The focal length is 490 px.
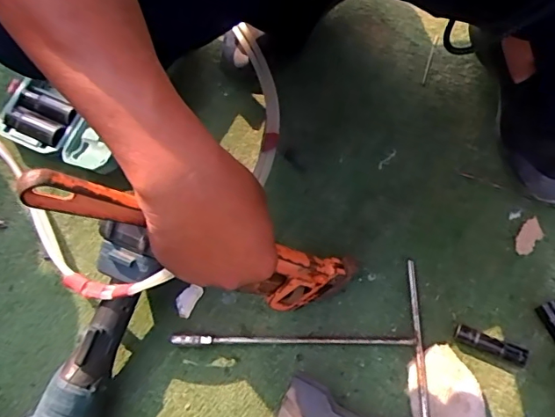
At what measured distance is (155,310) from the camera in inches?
23.94

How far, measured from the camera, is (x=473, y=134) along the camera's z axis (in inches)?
25.43

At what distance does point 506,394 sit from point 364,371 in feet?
0.507

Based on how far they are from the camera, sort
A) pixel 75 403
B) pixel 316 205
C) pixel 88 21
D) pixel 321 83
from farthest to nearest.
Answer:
1. pixel 321 83
2. pixel 316 205
3. pixel 75 403
4. pixel 88 21

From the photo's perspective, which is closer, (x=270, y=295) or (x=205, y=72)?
(x=270, y=295)

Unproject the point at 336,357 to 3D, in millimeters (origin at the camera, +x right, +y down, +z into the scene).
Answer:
(68, 170, 563)

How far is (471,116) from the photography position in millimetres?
657

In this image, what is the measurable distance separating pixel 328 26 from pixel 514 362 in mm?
511

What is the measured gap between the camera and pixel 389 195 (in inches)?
24.04

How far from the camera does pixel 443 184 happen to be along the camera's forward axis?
615 mm

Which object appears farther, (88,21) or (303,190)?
(303,190)

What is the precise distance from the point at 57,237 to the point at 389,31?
535mm

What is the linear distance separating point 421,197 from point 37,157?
50.6 centimetres

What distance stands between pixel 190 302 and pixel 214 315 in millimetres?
34

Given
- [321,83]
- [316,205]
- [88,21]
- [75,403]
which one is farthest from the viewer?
[321,83]

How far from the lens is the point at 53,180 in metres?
0.302

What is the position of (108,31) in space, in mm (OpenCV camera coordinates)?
(-105, -111, 314)

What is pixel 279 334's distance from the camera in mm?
581

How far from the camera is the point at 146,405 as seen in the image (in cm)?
57.9

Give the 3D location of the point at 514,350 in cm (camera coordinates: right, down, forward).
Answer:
(25.5, 15.3, 52.2)

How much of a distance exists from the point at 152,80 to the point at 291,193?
1.099ft

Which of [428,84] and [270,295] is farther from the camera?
[428,84]

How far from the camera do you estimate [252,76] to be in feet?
2.215
